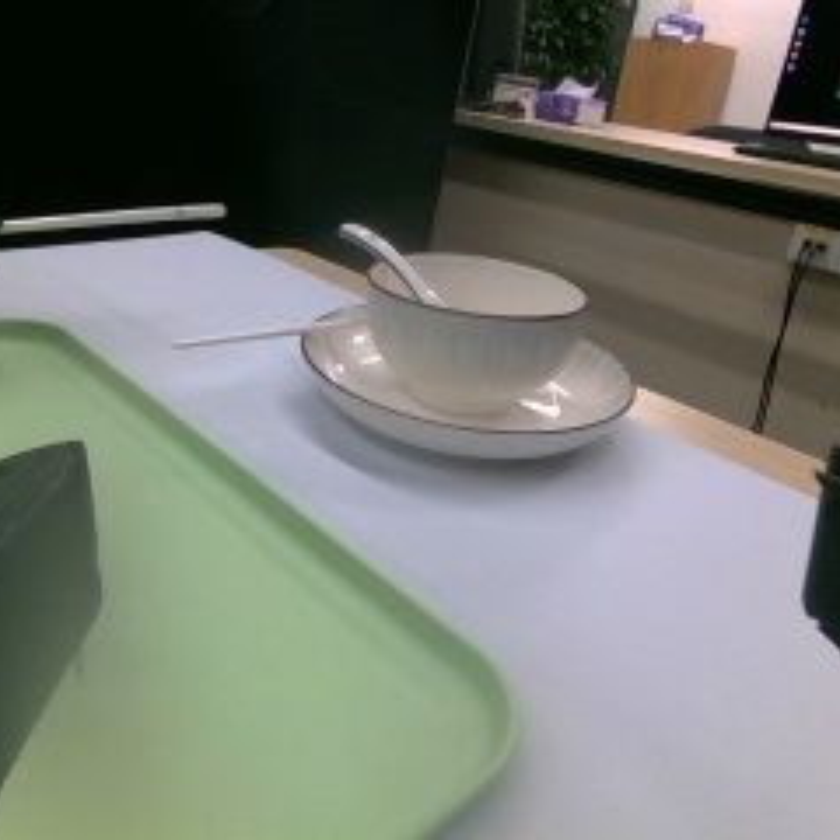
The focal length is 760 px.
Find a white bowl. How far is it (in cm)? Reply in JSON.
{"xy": [470, 355], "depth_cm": 35.5}
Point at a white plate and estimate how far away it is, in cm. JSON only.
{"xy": [488, 439], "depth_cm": 34.3}
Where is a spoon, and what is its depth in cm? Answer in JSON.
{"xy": [358, 236], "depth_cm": 41.4}
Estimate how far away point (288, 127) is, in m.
1.062
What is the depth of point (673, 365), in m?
1.557
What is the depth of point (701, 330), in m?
1.496
